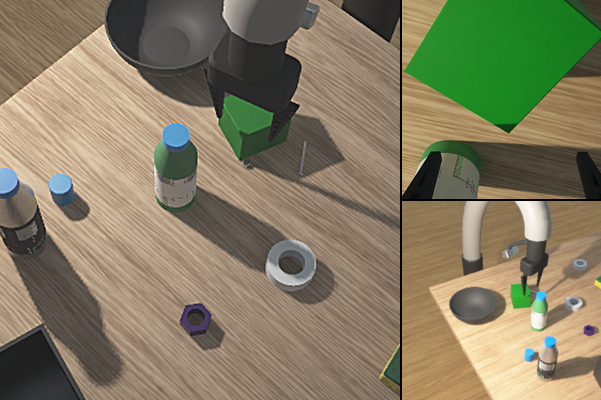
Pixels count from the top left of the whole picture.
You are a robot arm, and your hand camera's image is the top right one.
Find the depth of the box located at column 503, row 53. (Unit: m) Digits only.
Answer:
0.125
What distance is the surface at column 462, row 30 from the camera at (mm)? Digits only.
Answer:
120
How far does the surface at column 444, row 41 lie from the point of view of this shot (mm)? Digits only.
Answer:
123
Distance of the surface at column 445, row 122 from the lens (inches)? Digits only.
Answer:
8.7
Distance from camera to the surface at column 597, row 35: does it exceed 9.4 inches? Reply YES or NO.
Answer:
NO
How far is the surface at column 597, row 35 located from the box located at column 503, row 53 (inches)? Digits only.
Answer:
1.6
